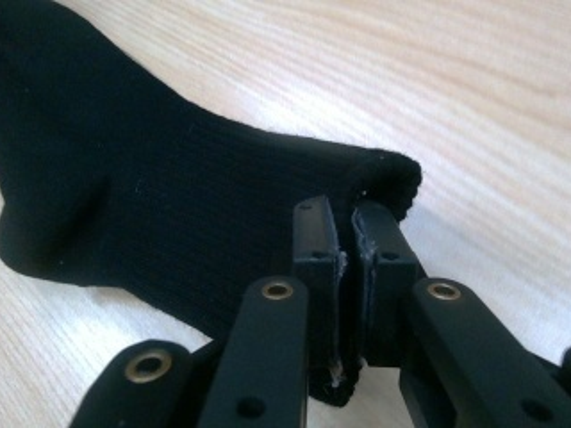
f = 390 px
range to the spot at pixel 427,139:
167 millimetres
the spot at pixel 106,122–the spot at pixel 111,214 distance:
55 millimetres
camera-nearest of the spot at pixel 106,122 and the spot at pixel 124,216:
the spot at pixel 124,216
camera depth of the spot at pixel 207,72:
208 millimetres
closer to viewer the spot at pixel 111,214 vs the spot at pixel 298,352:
the spot at pixel 298,352
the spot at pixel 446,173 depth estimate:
158 millimetres
